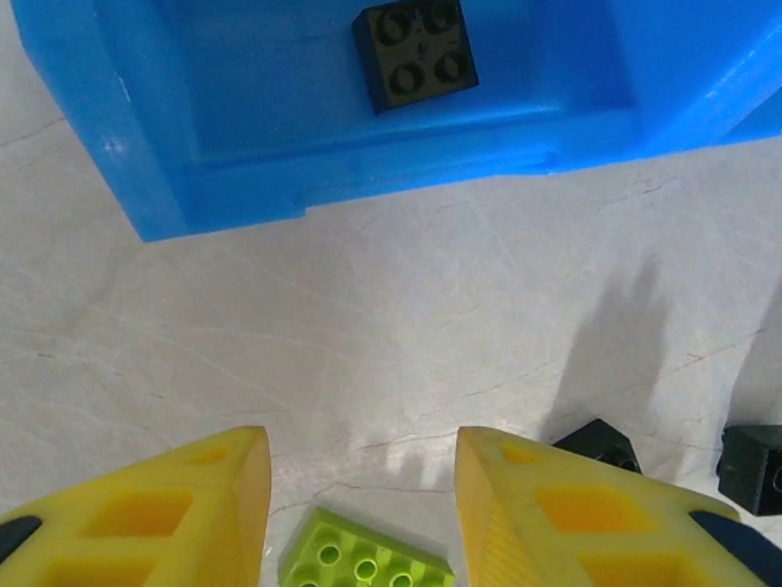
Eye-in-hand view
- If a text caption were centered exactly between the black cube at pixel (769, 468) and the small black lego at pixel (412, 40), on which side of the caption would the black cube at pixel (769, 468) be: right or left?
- right
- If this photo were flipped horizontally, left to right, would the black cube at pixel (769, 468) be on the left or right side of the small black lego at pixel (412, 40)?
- left
